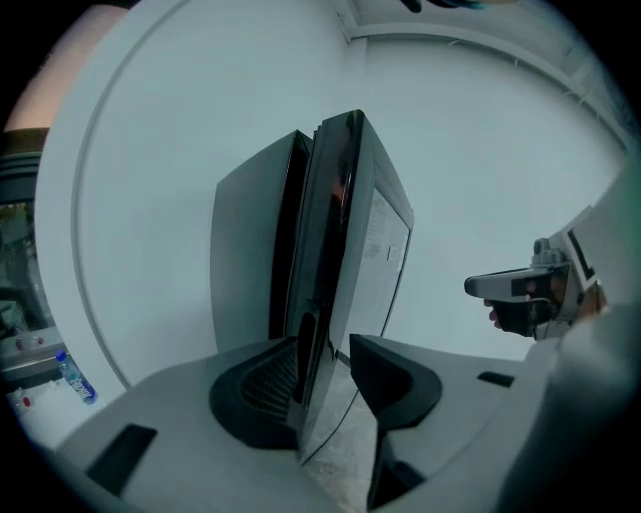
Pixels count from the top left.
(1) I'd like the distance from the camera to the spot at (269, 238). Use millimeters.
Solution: I'd estimate 134 millimeters.
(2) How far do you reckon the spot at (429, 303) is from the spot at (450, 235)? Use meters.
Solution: Around 0.36 meters, point to point.
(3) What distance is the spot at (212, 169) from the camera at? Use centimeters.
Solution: I'd say 32 centimeters.
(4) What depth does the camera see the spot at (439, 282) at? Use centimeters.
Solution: Roughly 66 centimeters from the viewpoint.
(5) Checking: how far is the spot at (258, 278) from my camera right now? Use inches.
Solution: About 6 inches from the camera.
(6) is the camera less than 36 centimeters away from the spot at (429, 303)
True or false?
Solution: False
